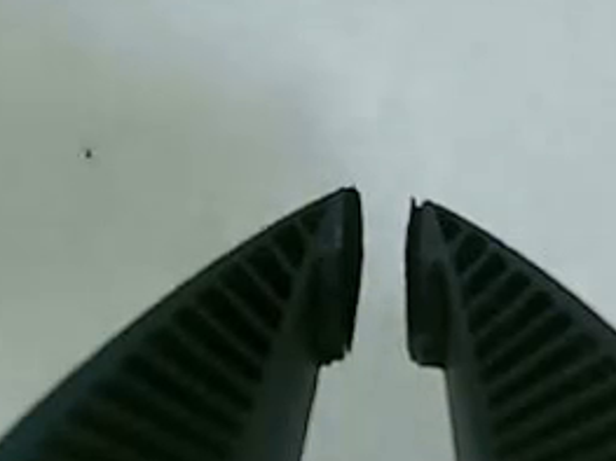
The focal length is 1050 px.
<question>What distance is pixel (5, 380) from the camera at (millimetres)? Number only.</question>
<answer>198</answer>
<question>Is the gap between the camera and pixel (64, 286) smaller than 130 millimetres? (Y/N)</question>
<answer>N</answer>
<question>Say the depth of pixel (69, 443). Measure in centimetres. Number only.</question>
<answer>9.8</answer>
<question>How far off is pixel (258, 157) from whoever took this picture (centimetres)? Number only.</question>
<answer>17.4</answer>
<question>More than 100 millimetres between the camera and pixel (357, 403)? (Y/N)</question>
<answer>Y</answer>
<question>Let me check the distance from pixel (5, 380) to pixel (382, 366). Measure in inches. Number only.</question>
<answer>2.6</answer>
